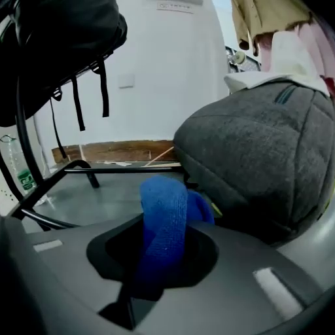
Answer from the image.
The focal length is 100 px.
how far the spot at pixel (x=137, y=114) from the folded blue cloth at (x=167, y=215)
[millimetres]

My estimate is 610 mm.

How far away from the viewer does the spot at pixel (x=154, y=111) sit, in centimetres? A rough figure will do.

Its depth is about 54 cm.

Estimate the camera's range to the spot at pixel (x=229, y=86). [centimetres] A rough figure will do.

Its depth is about 17 cm.

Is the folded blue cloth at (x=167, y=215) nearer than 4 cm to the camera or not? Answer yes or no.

no

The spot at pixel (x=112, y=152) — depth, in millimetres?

Its depth is about 608 mm.

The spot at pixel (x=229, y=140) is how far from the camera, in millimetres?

91 mm, roughly.

